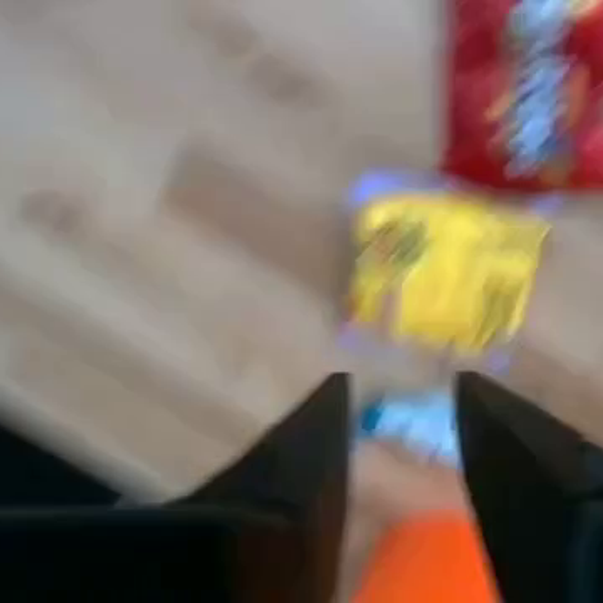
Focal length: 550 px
Query: Determine whether the gripper is lined up with the yellow sweet located at (446, 277) to a tolerance of 0.6 in.
Result: no
Query: Do the fingers need to come up or go down in the wrist cam's view to aim at the red sweet located at (541, 84)?
Result: up
Query: Tell me if the red sweet located at (541, 84) is further right than the fingers.
Result: yes
Query: How far forward until the jaws are level with the yellow sweet located at (446, 277)?
Result: 4.8 in
